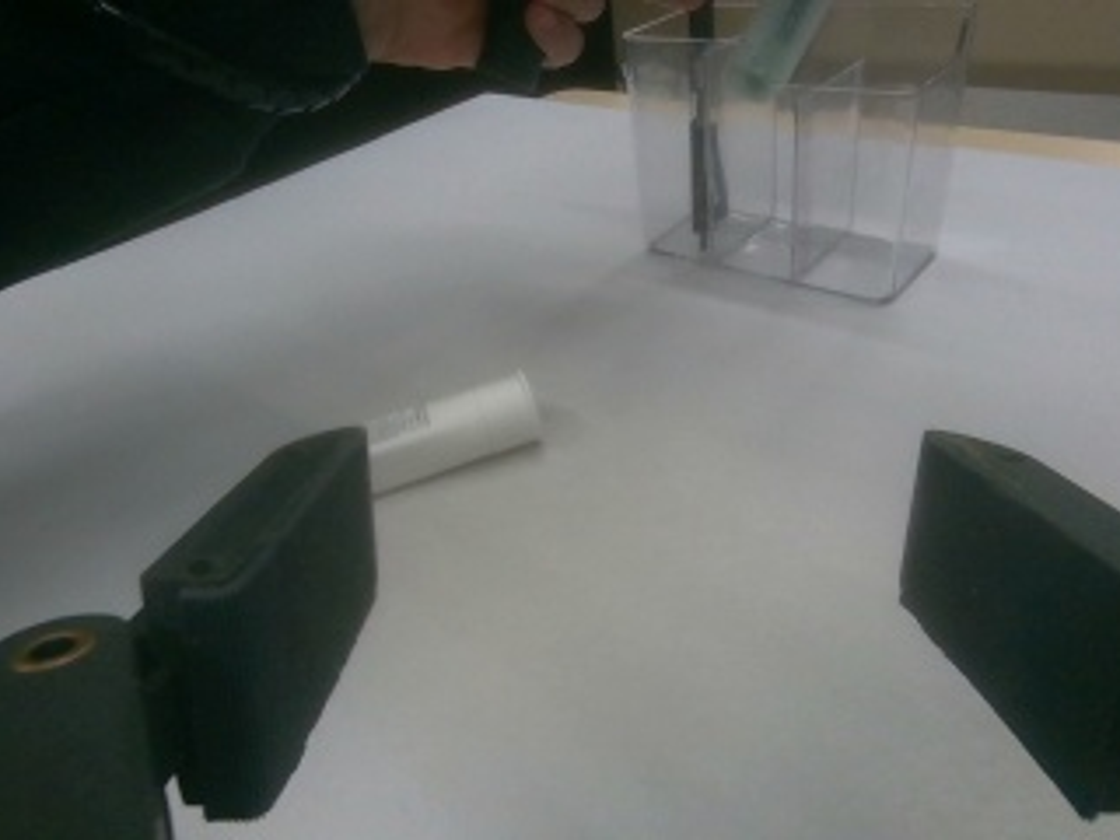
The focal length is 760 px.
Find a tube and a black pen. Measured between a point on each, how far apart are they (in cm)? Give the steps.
Tube: pixel (449, 428), depth ≈ 25.8 cm
Black pen: pixel (701, 166), depth ≈ 33.5 cm
Offset across the image ≈ 15.1 cm
Depth offset = 33.5 - 25.8 = 7.7 cm
Straight-line distance = √(offset across the image² + depth offset²) = √(15.1² + 7.7²) = 16.9 cm
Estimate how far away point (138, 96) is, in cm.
24.6
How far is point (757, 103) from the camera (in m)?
0.30
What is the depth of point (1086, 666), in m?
0.07
